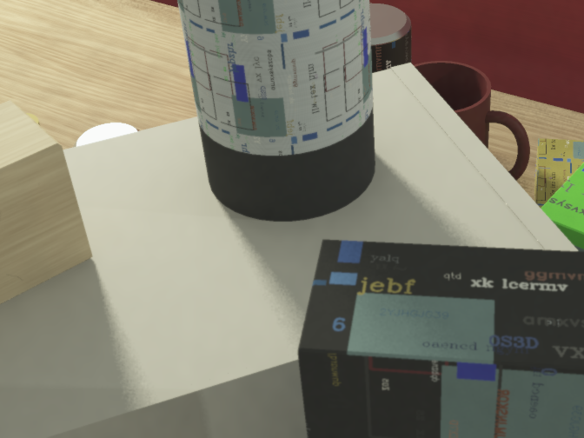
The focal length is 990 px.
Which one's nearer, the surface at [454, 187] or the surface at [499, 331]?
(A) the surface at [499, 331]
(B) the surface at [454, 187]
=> (A) the surface at [499, 331]
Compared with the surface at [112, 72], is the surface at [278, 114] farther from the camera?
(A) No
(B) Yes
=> (A) No
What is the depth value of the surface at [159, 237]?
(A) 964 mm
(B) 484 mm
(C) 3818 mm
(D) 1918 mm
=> (B) 484 mm
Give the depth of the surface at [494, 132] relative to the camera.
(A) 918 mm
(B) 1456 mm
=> (A) 918 mm
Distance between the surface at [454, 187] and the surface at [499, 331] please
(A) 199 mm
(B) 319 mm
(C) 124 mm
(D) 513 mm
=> (A) 199 mm
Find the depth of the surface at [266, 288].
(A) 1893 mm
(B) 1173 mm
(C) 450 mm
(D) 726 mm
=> (C) 450 mm
